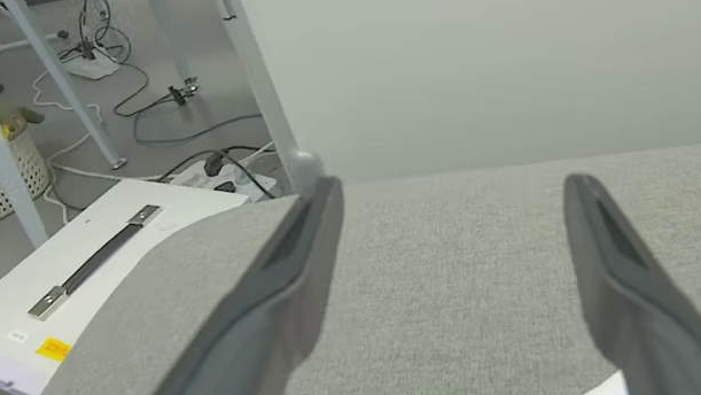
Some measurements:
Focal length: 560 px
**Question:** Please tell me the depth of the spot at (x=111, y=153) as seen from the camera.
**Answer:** Roughly 131cm from the viewpoint.

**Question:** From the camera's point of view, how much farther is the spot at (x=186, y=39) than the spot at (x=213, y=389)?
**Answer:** Around 186cm, I think.

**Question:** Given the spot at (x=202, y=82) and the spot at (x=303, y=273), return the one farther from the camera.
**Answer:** The spot at (x=202, y=82) is farther.

